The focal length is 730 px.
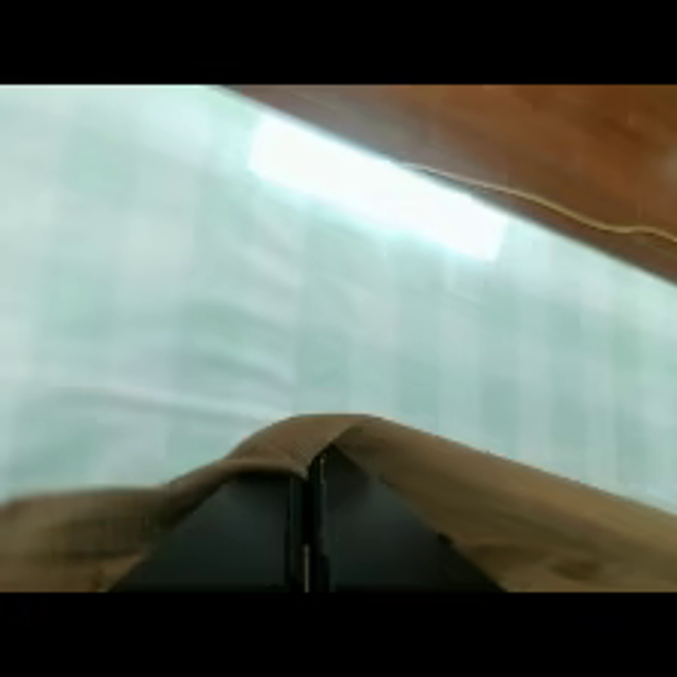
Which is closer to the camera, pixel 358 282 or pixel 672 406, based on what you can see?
pixel 358 282

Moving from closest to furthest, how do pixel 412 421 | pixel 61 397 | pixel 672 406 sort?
1. pixel 61 397
2. pixel 412 421
3. pixel 672 406

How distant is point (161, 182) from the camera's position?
1.419ft

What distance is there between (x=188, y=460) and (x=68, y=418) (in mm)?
69

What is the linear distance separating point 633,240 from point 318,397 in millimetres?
391

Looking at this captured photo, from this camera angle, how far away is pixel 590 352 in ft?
1.99

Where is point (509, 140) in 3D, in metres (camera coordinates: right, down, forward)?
(0.163, -0.177, 0.613)

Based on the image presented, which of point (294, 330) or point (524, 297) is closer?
point (294, 330)

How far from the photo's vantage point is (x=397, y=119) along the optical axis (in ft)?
1.80

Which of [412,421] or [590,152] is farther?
[590,152]

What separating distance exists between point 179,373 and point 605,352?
1.262 feet

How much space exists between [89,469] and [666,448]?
49.7 centimetres

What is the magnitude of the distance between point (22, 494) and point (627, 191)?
59.4cm

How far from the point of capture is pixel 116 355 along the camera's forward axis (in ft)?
1.29

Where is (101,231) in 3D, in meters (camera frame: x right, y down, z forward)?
(-0.120, -0.067, 0.406)

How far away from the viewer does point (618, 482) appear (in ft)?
1.93

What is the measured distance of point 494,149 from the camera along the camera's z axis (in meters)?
0.60

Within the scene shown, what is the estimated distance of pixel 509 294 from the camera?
0.57 meters

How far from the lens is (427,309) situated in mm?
521

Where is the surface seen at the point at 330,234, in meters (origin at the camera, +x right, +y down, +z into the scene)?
(0.010, -0.078, 0.490)

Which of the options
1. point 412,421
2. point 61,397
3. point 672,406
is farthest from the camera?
point 672,406

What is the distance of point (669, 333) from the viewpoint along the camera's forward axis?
67.3 cm

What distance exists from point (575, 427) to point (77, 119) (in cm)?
42.5
